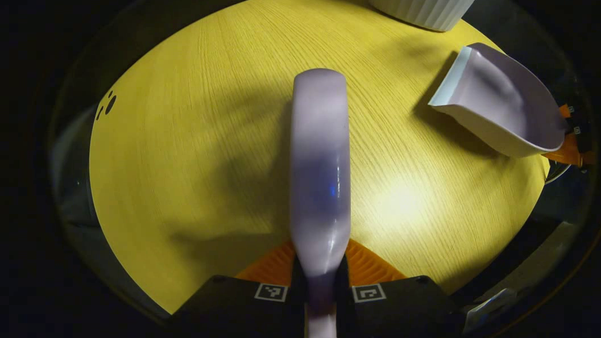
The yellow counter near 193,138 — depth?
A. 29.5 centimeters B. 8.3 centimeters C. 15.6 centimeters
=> C. 15.6 centimeters
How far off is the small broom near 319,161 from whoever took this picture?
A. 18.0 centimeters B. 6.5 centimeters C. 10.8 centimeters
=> C. 10.8 centimeters
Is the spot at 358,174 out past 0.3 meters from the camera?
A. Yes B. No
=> B. No
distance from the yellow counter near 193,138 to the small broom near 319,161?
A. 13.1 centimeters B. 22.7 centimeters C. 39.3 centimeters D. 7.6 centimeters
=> A. 13.1 centimeters
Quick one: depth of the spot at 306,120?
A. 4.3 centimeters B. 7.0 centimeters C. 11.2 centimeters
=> C. 11.2 centimeters
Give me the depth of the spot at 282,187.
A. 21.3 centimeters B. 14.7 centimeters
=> B. 14.7 centimeters
